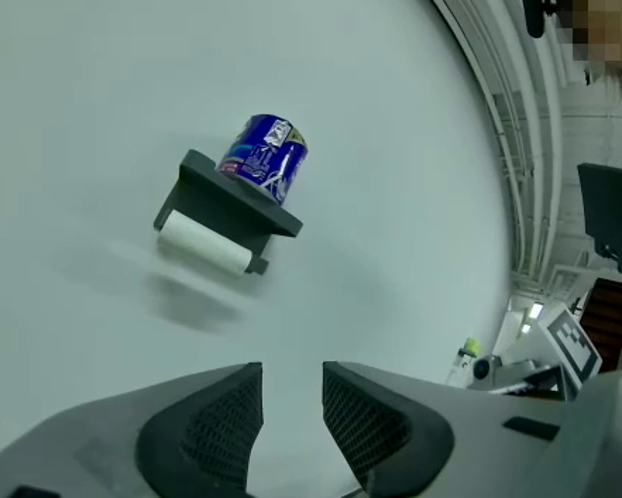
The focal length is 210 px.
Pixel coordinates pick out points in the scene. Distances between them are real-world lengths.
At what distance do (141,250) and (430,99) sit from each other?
0.98 meters

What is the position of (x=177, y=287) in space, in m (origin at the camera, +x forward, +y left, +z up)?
(0.275, 0.197, -0.055)

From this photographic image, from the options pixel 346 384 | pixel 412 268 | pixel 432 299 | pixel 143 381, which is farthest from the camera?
pixel 432 299

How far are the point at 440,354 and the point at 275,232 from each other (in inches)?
45.86

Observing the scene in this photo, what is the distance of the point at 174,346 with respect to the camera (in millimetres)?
276

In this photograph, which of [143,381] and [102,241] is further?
[143,381]

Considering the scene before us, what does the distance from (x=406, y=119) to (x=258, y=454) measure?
1011 millimetres

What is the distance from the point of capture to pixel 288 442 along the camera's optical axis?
17.28 inches

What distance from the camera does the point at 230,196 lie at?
0.24 m

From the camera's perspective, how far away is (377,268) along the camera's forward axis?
53.2 cm

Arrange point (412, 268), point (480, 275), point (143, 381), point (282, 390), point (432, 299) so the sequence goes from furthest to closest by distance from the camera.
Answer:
point (480, 275) → point (432, 299) → point (412, 268) → point (282, 390) → point (143, 381)

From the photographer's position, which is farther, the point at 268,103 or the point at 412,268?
the point at 412,268

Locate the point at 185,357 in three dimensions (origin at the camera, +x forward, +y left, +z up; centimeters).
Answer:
(28.8, 20.3, -17.7)

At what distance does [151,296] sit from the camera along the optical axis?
254 millimetres

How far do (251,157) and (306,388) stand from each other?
1.615ft

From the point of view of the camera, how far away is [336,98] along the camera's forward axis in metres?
0.41

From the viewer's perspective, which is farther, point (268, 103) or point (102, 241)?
point (268, 103)

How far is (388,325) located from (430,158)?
0.57 meters

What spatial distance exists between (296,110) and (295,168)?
0.17m

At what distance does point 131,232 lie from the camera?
233 millimetres

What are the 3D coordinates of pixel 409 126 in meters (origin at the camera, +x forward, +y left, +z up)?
(0.575, -0.301, 0.371)

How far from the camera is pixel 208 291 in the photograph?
30.3cm

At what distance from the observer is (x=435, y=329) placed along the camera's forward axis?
0.85 meters
